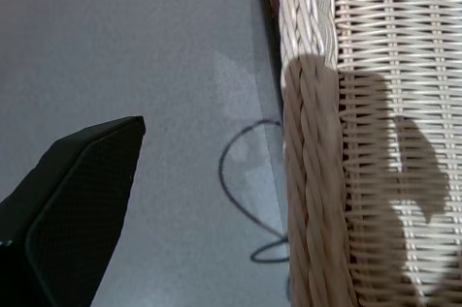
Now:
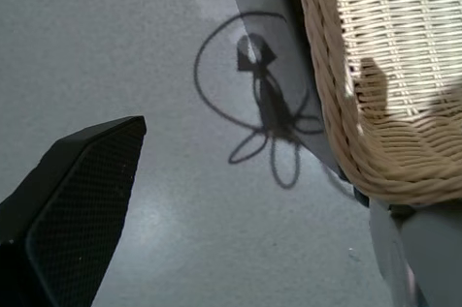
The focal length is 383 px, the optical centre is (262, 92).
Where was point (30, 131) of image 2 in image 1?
hidden
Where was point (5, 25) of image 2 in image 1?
[39, 105]
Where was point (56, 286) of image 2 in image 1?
on the gripper
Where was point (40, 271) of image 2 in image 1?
on the gripper
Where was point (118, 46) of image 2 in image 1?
hidden
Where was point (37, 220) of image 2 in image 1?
on the gripper
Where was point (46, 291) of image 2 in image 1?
on the gripper
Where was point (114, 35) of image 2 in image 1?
hidden
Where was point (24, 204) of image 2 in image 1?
on the gripper
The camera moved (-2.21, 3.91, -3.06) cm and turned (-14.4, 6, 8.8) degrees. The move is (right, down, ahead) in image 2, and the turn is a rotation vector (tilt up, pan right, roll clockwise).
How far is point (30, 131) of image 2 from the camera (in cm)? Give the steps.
Match in image 1: hidden, so can't triangulate
Depth by eye: about 60.9 cm
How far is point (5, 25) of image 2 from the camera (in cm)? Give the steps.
Match in image 1: (39, 105)
Lens distortion: small
With the camera's turn undone = (39, 105) rotated by (14.4, -6, -8.8) degrees = (-24, 46)
Disparity in x = -24 - 5 = -29 px
Pixels from centre = -24 - 262 = -286 px
Depth = (focal length * move right - pixels from centre * move ahead) / disparity = (383 * (-2.21) - (-286) * (-3.06)) / (-29) = (-846.43 - 875.16) / (-29) = -1721.59 / (-29) = 59.4 cm
